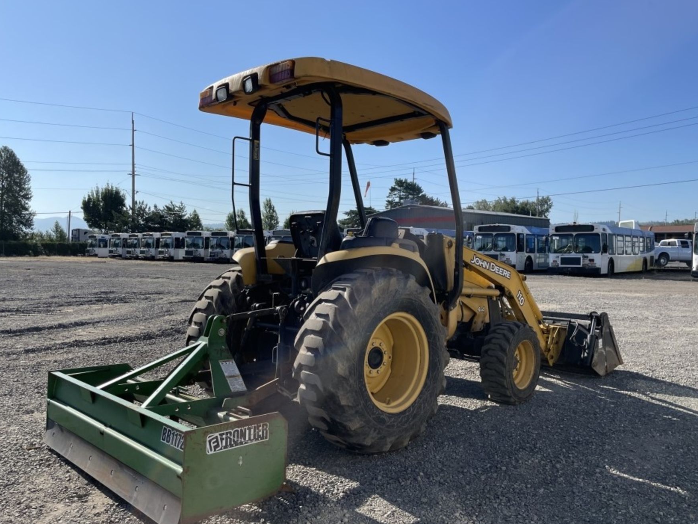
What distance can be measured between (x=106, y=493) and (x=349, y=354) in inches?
68.3

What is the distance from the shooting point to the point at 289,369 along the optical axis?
4.03 metres

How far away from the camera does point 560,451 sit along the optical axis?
4068 millimetres

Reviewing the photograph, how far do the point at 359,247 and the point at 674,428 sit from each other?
3.39 metres

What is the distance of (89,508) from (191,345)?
1.28m

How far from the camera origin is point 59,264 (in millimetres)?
33118

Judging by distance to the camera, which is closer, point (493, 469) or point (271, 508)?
point (271, 508)

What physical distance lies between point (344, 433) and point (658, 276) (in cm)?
3070

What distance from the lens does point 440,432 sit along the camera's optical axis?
4.36 m

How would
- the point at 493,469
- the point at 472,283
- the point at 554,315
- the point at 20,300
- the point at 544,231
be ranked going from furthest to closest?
the point at 544,231, the point at 20,300, the point at 554,315, the point at 472,283, the point at 493,469

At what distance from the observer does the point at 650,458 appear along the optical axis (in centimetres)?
400

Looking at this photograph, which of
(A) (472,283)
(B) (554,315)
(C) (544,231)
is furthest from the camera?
(C) (544,231)

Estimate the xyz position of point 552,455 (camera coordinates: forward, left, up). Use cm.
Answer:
(398, -157, -149)

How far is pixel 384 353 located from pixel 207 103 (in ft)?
8.16

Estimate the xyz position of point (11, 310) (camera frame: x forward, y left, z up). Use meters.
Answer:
(11.15, 7.40, -1.06)

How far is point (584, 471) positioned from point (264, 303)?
2939mm

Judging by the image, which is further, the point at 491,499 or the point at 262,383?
the point at 262,383

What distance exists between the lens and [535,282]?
23.8m

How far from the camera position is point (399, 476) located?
11.5 ft

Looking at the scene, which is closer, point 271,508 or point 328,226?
point 271,508

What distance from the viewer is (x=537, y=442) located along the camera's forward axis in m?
4.21

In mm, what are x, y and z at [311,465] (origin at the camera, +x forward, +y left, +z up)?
(3609, 263, -1438)

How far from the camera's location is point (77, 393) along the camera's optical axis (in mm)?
3556
